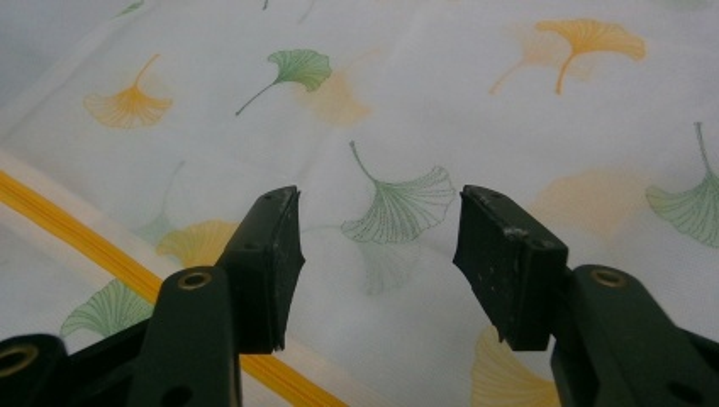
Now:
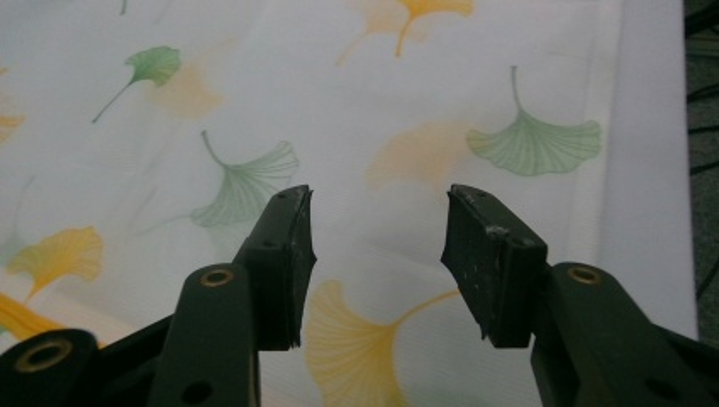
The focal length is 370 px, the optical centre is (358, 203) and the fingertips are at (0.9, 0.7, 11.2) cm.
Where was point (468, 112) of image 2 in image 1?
[644, 166]
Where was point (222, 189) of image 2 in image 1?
[374, 205]
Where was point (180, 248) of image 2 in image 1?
[332, 259]
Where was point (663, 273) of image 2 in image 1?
out of view
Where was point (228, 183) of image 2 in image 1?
[379, 201]
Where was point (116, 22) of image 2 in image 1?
[257, 16]
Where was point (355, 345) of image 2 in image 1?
[525, 397]
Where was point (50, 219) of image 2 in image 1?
[196, 207]
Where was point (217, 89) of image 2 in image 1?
[367, 101]
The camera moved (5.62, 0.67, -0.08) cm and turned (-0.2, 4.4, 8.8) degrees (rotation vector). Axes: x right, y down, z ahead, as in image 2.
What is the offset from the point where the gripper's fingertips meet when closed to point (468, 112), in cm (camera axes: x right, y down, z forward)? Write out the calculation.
Match in image 1: (644, 166)
Lens distortion: small
Without the rotation = (644, 166) rotated by (0.2, -4.4, -8.8) degrees = (593, 128)
Parallax in x = 593 - 468 = 125 px
Pixels from centre = 593 - 358 = 235 px
Depth = (focal length * move right - pixels from centre * move ahead) / parallax = (370 * 5.62 - 235 * (-0.08)) / 125 = (2079.4 - (-18.8)) / 125 = 2098.2 / 125 = 16.8 cm
Right of the camera = (x - centre x) * depth / focal length = (468 - 358) * 16.8 / 370 = 5.0 cm
Down from the camera = (y - centre y) * depth / focal length = (112 - 203) * 16.8 / 370 = -4.1 cm
From the fingertips = (right, down, depth) - fingertips = (5.0, -4.1, 16.8) - (0.9, 0.7, 11.2) = (4.1, -4.8, 5.6) cm
Would the fingertips close on that exact spot? no
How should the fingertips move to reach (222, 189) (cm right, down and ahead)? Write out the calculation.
Match in image 1: (374, 205)
Lens distortion: small
Without the rotation = (374, 205) rotated by (0.2, -4.4, -8.8) degrees = (346, 203)
Parallax in x = 346 - 222 = 124 px
Pixels from centre = 346 - 358 = -12 px
Depth = (focal length * move right - pixels from centre * move ahead) / parallax = (370 * 5.62 - (-12) * (-0.08)) / 124 = (2079.4 - 0.96) / 124 = 2078.44 / 124 = 16.8 cm
Right of the camera = (x - centre x) * depth / focal length = (222 - 358) * 16.8 / 370 = -6.2 cm
Down from the camera = (y - centre y) * depth / focal length = (189 - 203) * 16.8 / 370 = -0.6 cm
From the fingertips = (right, down, depth) - fingertips = (-6.2, -0.6, 16.8) - (0.9, 0.7, 11.2) = (-7.1, -1.3, 5.6) cm
Would the fingertips close on that exact spot? no
